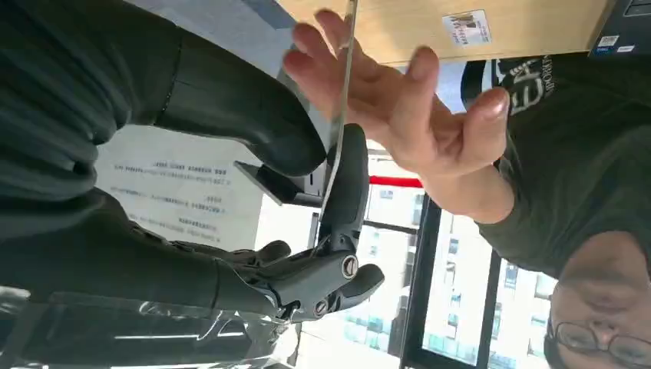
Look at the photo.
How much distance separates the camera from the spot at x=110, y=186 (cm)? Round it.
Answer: The spot at x=110, y=186 has a depth from the camera of 441 cm.
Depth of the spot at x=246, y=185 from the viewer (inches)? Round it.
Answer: Seen from the camera, the spot at x=246, y=185 lies at a depth of 133 in.
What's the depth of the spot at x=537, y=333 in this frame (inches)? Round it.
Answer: The spot at x=537, y=333 is at a depth of 117 in.
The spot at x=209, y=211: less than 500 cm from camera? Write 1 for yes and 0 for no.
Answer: 1
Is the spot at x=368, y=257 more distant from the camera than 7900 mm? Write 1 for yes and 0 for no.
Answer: 0
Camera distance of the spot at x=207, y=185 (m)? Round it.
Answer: The z-distance from the camera to the spot at x=207, y=185 is 3.61 m.
